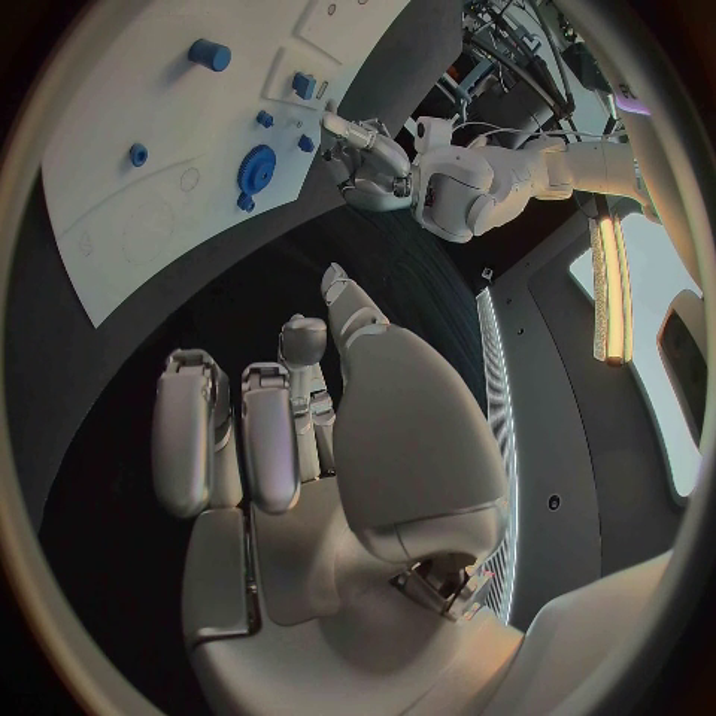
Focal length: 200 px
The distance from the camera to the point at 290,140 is 0.2 metres.
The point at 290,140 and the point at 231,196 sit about 0.1 metres from each other.
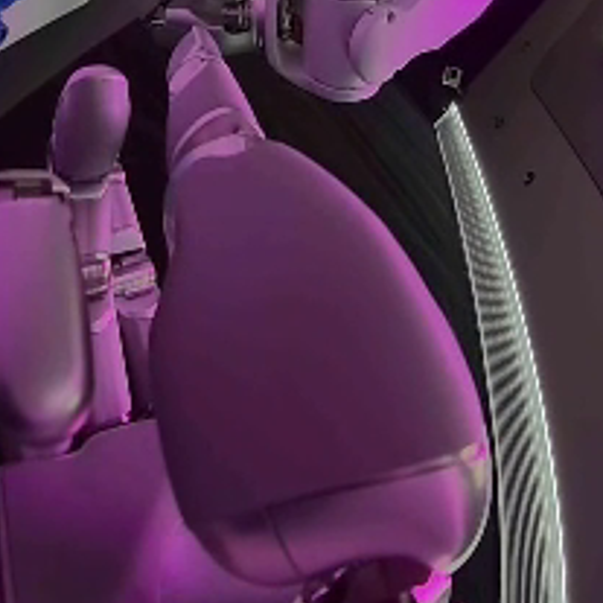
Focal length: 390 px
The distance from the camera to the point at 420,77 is 2.7 metres.
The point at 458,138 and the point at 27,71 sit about 2.8 metres from each other.
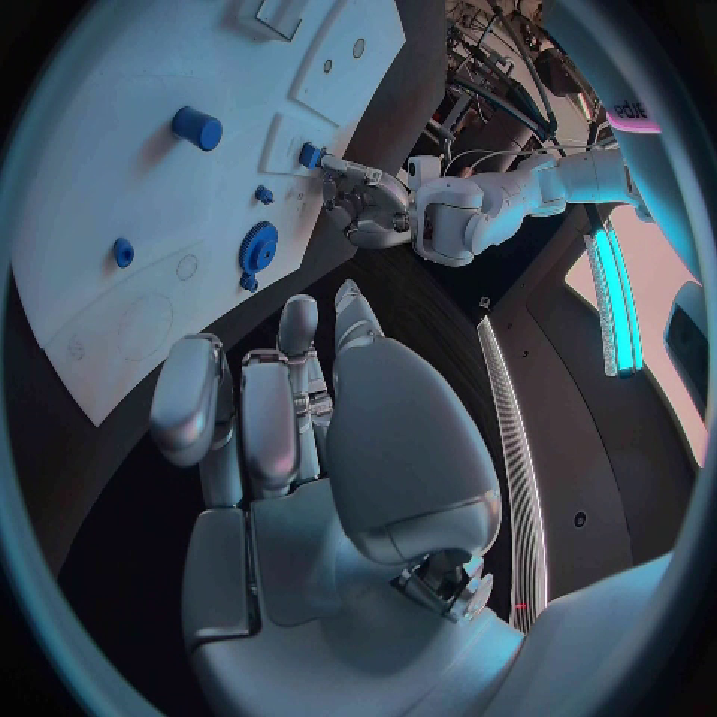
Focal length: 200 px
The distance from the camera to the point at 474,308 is 2.6 metres.
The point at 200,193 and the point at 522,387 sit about 2.2 metres from each other.
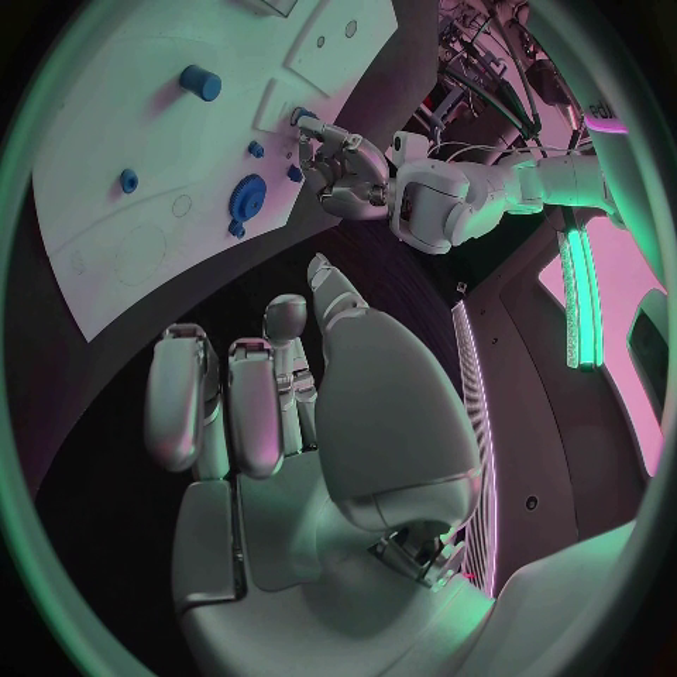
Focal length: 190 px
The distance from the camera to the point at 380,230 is 2.1 metres.
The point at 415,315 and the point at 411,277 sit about 0.6 metres from each other.
